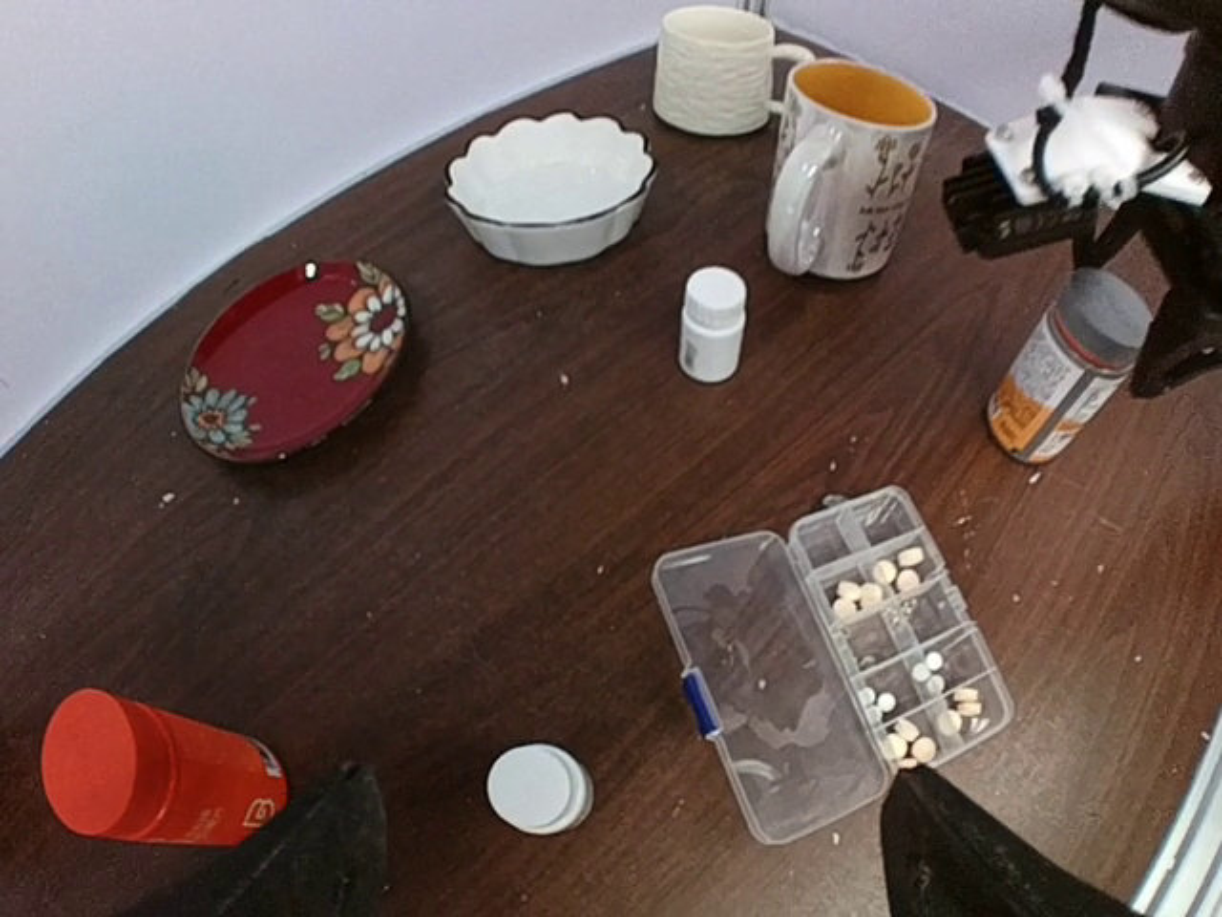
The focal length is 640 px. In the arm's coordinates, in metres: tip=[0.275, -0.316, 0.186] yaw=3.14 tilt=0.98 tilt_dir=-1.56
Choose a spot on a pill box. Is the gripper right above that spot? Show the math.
Pill box: at (778, 669)
Where the gripper would land: (641, 825)
Gap right in the picture ~ 0.061 m
Gap up in the picture ~ 0.067 m
Picture right, in the arm's axes = (cos(yaw), sin(yaw)) = (cos(3.14), sin(3.14)) = (-1.000, 0.002)
Picture up, in the arm's axes = (-sin(yaw), cos(yaw)) = (-0.002, -1.000)
Move = gap right * picture right + gap up * picture up = 0.061 * (-1.000, 0.002) + 0.067 * (-0.002, -1.000) = (-0.061, -0.067) m
New position = tip + move = (0.275, -0.316) + (-0.061, -0.067) = (0.214, -0.383) m
Length of the move = sqrt((-0.061)**2 + (-0.067)**2) = 0.091 m
Lined up (within 0.02 m)? 0.091 >= 0.02, so no
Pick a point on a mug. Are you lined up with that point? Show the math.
Mug: at (854, 123)
Where the gripper would land: (641, 825)
Gap right in the picture ~ 0.114 m
Gap up in the picture ~ 0.302 m
Picture right, in the arm's axes = (cos(yaw), sin(yaw)) = (cos(3.14), sin(3.14)) = (-1.000, 0.002)
Picture up, in the arm's axes = (-sin(yaw), cos(yaw)) = (-0.002, -1.000)
Move = gap right * picture right + gap up * picture up = 0.114 * (-1.000, 0.002) + 0.302 * (-0.002, -1.000) = (-0.115, -0.302) m
New position = tip + move = (0.275, -0.316) + (-0.115, -0.302) = (0.160, -0.618) m
Length of the move = sqrt((-0.115)**2 + (-0.302)**2) = 0.323 m
Lined up (within 0.02 m)? 0.323 >= 0.02, so no
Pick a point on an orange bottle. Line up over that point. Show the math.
Orange bottle: at (134, 772)
Where the gripper would land: (641, 825)
Gap right in the picture ~ -0.161 m
Gap up in the picture ~ -0.006 m, ignoring height (the point only appears above the landing spot because of the viewpoint)
Picture right, in the arm's axes = (cos(yaw), sin(yaw)) = (cos(3.14), sin(3.14)) = (-1.000, 0.002)
Picture up, in the arm's axes = (-sin(yaw), cos(yaw)) = (-0.002, -1.000)
Move = gap right * picture right + gap up * picture up = -0.161 * (-1.000, 0.002) + (-0.006) * (-0.002, -1.000) = (0.161, 0.006) m
New position = tip + move = (0.275, -0.316) + (0.161, 0.006) = (0.436, -0.310) m
Length of the move = sqrt(0.161**2 + 0.006**2) = 0.161 m
Already lined up (within 0.02 m)? 0.161 >= 0.02, so no
